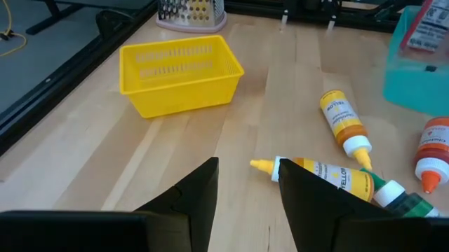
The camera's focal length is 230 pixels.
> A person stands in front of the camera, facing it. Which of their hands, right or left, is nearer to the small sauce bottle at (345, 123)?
left
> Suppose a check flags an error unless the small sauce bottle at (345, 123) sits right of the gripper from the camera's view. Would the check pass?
yes
